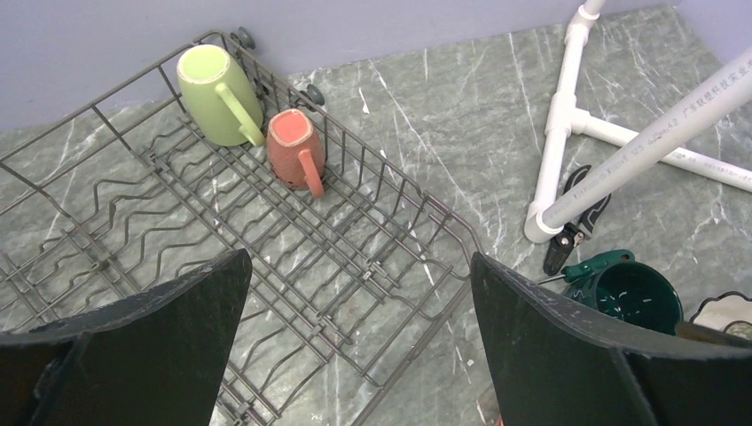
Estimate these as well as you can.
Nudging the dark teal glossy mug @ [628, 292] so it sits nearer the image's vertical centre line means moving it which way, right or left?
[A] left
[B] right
[A] left
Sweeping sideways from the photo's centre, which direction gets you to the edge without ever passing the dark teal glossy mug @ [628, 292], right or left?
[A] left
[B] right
[A] left
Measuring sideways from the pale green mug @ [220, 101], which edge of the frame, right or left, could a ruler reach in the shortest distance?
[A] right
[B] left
[B] left
